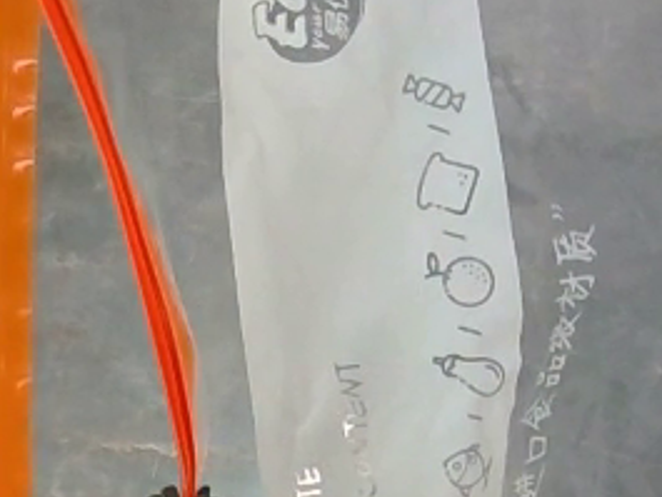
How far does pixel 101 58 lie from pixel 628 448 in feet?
0.713

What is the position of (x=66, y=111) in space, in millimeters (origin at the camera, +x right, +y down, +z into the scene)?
(-95, -49, 349)

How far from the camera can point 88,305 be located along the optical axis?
32.9 cm

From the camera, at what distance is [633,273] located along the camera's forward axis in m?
0.289

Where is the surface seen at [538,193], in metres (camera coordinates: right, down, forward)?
(0.060, -0.015, 0.301)

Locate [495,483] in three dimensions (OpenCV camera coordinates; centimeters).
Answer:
(4.7, 6.8, 28.3)

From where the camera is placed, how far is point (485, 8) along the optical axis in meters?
0.319

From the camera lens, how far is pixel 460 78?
31.7 cm

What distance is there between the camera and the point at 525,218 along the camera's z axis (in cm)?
30.0

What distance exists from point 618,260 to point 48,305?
0.184 metres

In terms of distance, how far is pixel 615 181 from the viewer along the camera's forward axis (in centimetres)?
29.6

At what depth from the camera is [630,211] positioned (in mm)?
293

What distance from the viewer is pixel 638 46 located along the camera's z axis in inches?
11.99

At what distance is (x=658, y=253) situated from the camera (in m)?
0.289
